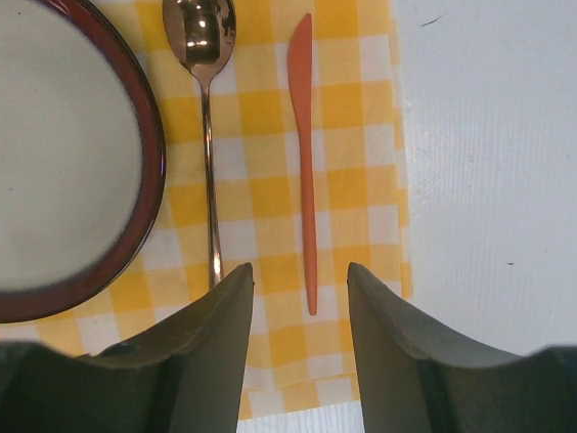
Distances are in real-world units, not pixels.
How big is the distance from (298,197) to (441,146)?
99 millimetres

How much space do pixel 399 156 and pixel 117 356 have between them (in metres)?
0.22

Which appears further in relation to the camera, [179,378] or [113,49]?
[113,49]

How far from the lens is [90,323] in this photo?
0.857 ft

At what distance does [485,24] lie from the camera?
24.1 cm

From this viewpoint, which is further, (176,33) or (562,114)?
(562,114)

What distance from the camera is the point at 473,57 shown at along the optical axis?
24.5 centimetres

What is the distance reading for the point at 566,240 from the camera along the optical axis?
10.89 inches

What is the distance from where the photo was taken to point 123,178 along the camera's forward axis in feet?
0.79

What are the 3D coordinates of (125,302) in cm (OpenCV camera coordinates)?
(-10.5, 5.6, 26.0)

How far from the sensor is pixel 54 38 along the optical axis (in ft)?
0.72

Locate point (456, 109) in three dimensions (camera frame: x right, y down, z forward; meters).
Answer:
(0.107, -0.068, 0.251)

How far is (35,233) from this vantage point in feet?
0.80

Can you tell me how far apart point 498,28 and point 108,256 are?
275 mm

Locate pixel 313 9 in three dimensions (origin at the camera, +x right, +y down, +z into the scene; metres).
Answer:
(0.014, -0.118, 0.229)

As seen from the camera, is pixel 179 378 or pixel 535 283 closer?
pixel 179 378

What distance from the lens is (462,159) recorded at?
0.26m

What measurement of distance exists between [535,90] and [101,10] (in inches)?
10.42

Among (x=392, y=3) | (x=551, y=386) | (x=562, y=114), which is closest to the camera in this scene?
(x=551, y=386)

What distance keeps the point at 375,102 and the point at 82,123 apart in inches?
6.77

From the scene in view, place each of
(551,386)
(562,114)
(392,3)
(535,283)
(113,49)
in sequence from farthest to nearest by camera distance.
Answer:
(535,283)
(562,114)
(392,3)
(113,49)
(551,386)

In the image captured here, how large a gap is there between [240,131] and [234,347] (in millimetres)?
156

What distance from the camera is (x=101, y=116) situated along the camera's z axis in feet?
0.76
